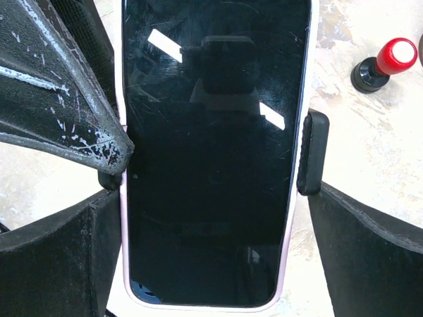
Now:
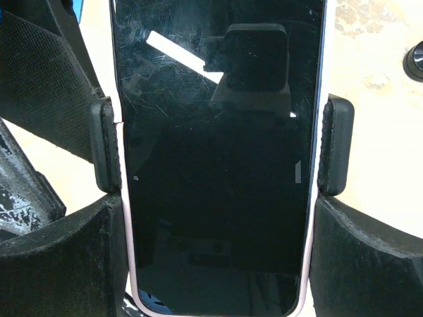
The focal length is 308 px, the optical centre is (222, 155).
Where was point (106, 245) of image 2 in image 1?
on the gripper
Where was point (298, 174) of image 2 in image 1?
moved
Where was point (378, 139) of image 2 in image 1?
[330, 142]
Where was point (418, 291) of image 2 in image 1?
on the gripper
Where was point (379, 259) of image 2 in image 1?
on the gripper
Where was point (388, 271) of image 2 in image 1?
on the gripper
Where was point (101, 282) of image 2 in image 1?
on the gripper
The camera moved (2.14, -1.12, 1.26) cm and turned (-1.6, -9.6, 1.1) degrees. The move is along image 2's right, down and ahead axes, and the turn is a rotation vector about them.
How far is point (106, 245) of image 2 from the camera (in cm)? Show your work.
Match in image 1: it moves with the camera, so can't triangulate
Estimated depth: about 9.9 cm
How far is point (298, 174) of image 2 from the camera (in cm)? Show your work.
Match in image 1: it moved, so can't triangulate
Estimated depth: about 11.1 cm
